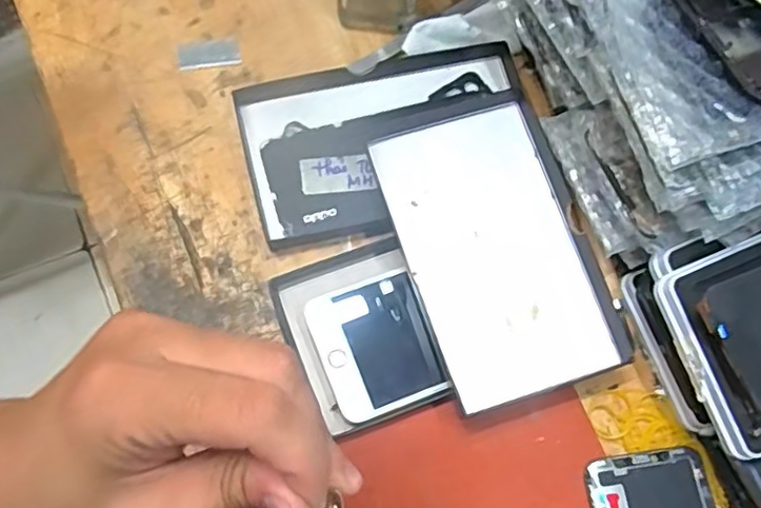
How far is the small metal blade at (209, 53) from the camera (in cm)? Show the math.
Edge pixels: (177, 57), (240, 52)
Physical size ≈ 4.1 cm
Size in the image = √((240 − 177)² + (57 − 52)²) = 63 px
Focal length ≈ 650 px
Distance = focal length × physical size ÷ size in the image = 650 × 4.1 ÷ 63 = 42.3 cm
